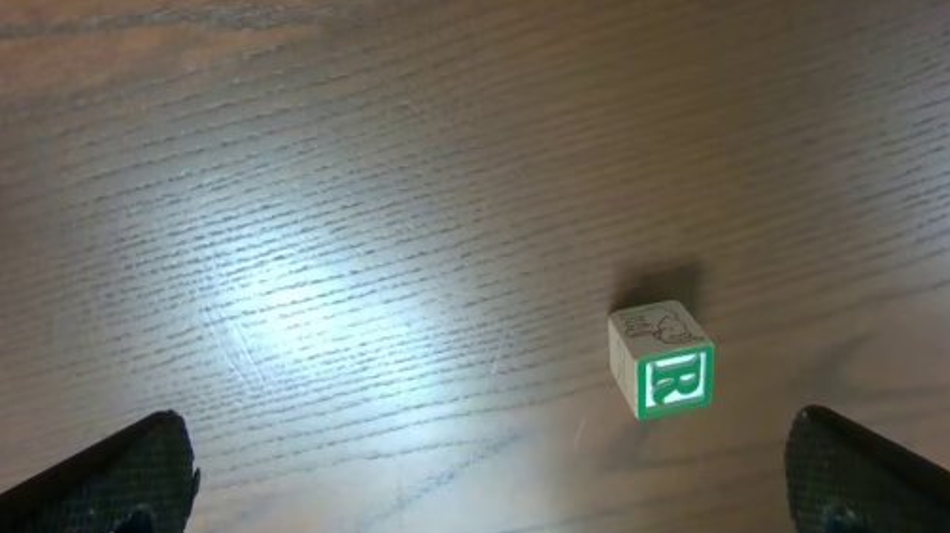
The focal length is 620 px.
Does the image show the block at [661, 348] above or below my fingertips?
The block at [661, 348] appears above the fingertips in the image.
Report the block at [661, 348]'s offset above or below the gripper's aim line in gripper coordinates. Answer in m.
Shift 0.060 m down.
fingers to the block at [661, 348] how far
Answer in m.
Close to 0.145 m.
